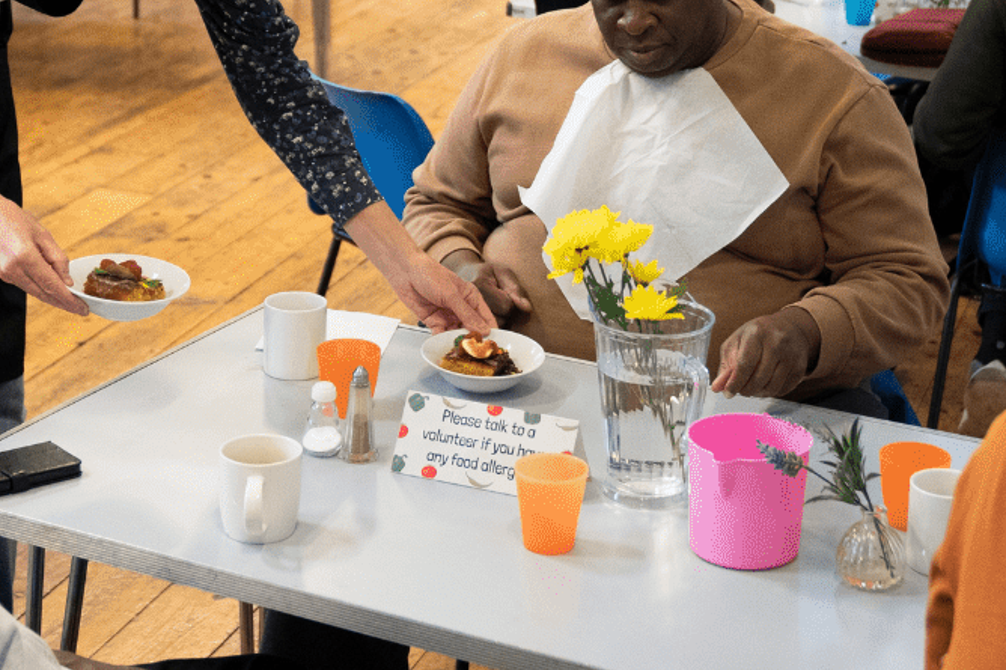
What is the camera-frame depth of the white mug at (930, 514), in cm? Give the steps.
Opposite edges: (946, 468), (919, 573)
True size across the line of sight ≈ 10.4 cm
Apparent size = sqrt((946 - 919)^2 + (573 - 468)^2) = 108 px
Focal length ≈ 1900 px
Depth = focal length * true size / apparent size = 1900 * 10.4 / 108 = 183.0 cm
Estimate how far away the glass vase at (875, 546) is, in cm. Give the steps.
Opposite edges: (871, 512), (871, 590)
True size across the line of sight ≈ 7.4 cm
Apparent size = 590 - 512 = 78 px
Depth = focal length * true size / apparent size = 1900 * 7.4 / 78 = 180.3 cm
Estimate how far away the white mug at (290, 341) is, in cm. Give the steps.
Opposite edges: (294, 291), (294, 380)
True size across the line of sight ≈ 10.5 cm
Apparent size = 380 - 291 = 89 px
Depth = focal length * true size / apparent size = 1900 * 10.5 / 89 = 224.2 cm
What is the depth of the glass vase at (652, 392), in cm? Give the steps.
Opposite edges: (652, 323), (664, 509)
True size across the line of sight ≈ 19.3 cm
Apparent size = sqrt((664 - 652)^2 + (509 - 323)^2) = 186 px
Depth = focal length * true size / apparent size = 1900 * 19.3 / 186 = 197.2 cm
